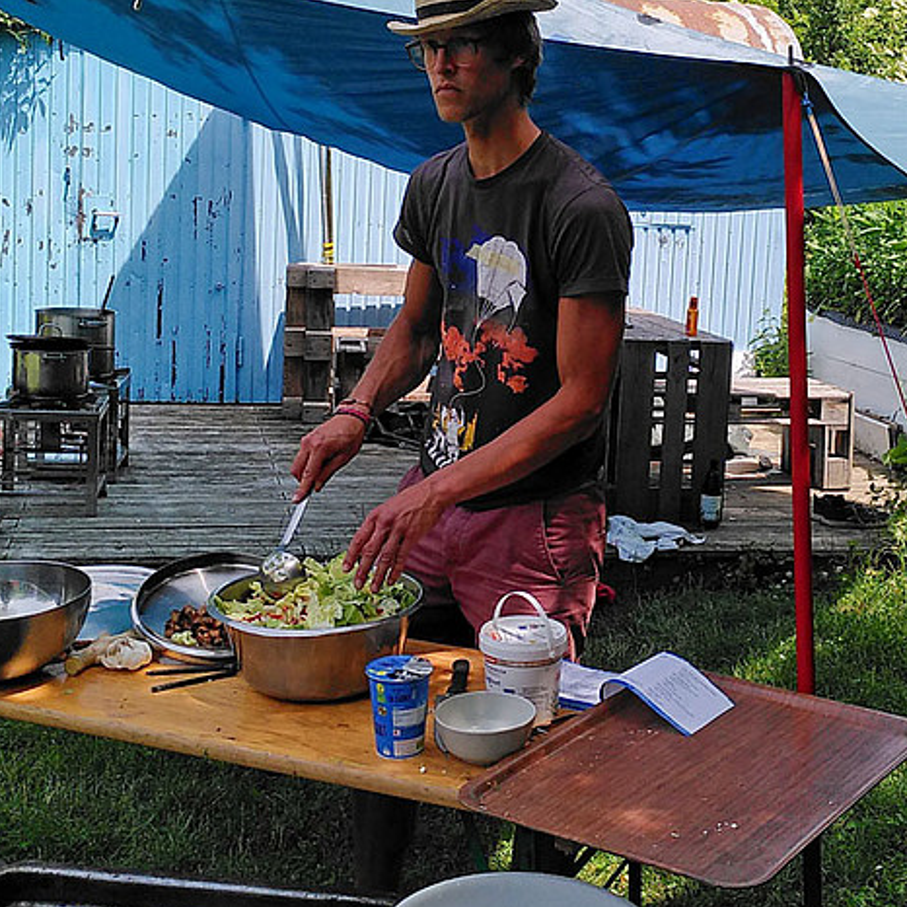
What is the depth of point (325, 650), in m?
2.19
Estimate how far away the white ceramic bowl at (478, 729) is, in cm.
200.8
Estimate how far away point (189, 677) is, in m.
2.36
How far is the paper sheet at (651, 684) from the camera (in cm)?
220.1
